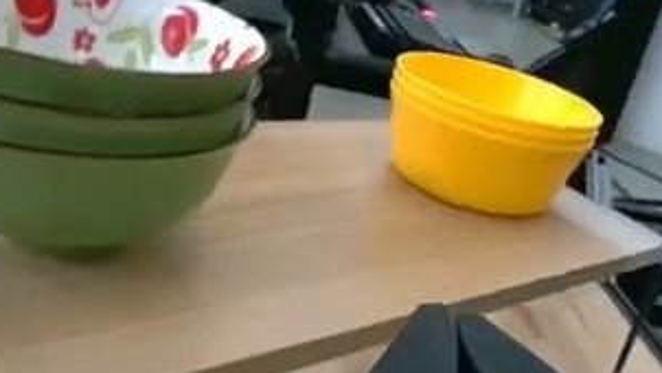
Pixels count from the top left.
How much distance separates the camera from the spot at column 421, row 328? -> ~96 millimeters
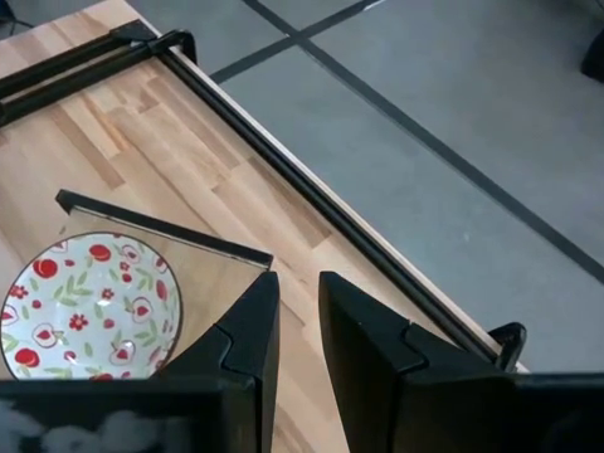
How much distance separates the camera from the spot at column 199, row 325? -> ~347 millimeters
